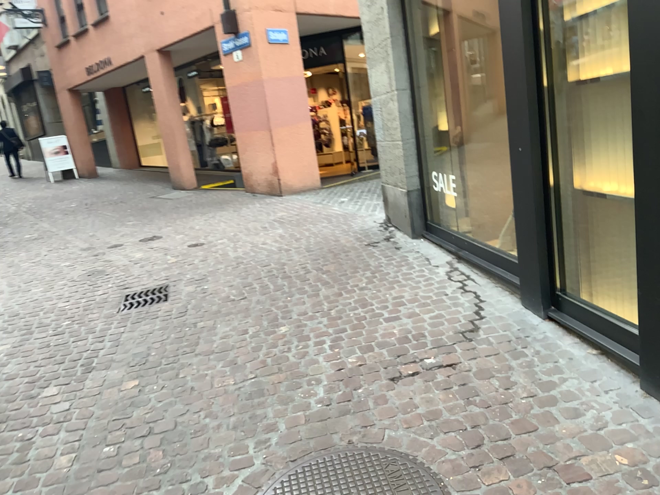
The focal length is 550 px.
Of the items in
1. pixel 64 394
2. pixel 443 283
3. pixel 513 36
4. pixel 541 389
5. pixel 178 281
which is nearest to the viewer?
pixel 541 389

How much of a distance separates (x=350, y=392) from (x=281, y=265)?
2348mm

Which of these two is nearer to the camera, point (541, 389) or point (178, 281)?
point (541, 389)

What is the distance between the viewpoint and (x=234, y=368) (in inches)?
121

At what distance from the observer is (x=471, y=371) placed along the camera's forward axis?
266 centimetres

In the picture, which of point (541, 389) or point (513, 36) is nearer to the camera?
point (541, 389)

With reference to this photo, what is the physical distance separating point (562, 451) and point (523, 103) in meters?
1.72

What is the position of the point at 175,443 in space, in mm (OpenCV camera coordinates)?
(-669, 879, 2480)

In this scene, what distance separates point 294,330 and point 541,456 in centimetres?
176

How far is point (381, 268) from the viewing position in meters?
4.40

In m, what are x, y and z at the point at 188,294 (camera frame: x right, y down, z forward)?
(-1.11, 0.38, 4.50)

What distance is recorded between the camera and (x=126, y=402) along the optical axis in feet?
9.52

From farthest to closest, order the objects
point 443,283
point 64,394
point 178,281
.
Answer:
point 178,281, point 443,283, point 64,394

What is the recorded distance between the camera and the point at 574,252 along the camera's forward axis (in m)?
3.06

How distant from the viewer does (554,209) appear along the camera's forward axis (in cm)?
302

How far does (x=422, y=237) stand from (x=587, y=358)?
2.49 meters

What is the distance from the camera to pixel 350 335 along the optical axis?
3.26 m

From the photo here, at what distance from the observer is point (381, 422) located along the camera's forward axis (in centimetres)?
238

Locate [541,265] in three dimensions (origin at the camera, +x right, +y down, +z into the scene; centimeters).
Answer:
(119, 10, 301)

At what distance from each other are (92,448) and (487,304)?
2.31 metres

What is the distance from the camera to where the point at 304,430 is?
95.0 inches

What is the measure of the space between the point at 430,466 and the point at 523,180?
64.9 inches

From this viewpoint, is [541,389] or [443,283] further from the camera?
[443,283]
